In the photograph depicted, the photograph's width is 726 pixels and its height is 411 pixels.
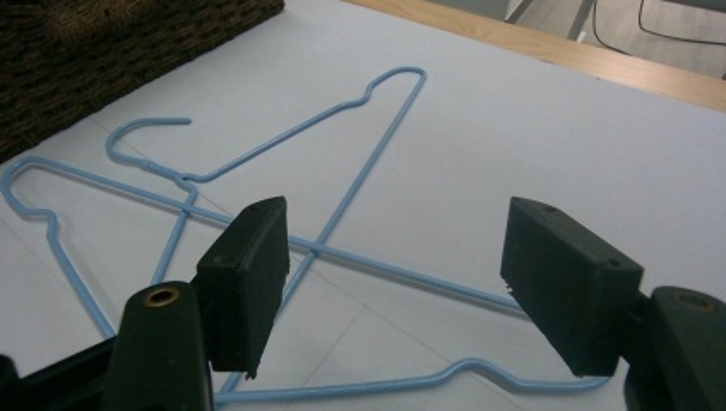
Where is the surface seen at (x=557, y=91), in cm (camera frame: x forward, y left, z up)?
(32.3, -17.0, 9.9)

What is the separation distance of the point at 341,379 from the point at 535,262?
0.128 meters

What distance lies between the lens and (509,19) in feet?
5.356

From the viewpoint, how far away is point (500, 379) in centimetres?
17.9

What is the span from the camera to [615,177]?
260mm

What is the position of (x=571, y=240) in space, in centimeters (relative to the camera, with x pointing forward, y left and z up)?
(7.7, -4.4, -0.7)

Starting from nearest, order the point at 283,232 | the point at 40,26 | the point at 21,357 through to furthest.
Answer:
the point at 283,232
the point at 21,357
the point at 40,26

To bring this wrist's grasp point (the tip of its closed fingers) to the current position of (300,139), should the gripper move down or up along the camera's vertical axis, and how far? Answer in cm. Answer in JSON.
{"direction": "up", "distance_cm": 5.8}

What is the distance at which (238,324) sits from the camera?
7.2 centimetres

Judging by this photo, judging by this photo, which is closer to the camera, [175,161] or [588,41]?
[175,161]

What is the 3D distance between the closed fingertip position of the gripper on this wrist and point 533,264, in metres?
0.041

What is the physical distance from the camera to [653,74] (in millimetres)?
370

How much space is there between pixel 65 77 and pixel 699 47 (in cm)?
217.1

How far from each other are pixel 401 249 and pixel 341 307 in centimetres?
5.1

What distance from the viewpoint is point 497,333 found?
0.193 meters

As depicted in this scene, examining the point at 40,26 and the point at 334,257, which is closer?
the point at 334,257

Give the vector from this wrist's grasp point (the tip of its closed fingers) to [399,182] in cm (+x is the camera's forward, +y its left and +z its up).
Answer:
(14.9, -1.7, 2.2)

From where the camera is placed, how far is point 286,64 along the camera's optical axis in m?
0.358

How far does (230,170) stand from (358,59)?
0.175m

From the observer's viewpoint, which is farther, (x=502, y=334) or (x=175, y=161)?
(x=175, y=161)

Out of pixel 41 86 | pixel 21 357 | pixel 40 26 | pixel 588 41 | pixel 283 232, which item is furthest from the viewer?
pixel 588 41

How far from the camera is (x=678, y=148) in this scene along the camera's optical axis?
0.906ft

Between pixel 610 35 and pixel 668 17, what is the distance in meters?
0.362

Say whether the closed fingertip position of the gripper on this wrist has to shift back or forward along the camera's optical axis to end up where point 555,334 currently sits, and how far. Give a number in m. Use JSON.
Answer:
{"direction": "back", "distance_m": 0.031}

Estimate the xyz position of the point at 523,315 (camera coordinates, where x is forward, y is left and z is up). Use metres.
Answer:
(0.199, -0.086, -0.060)

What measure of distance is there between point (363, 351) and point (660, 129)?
287 millimetres

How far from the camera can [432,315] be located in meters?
0.200
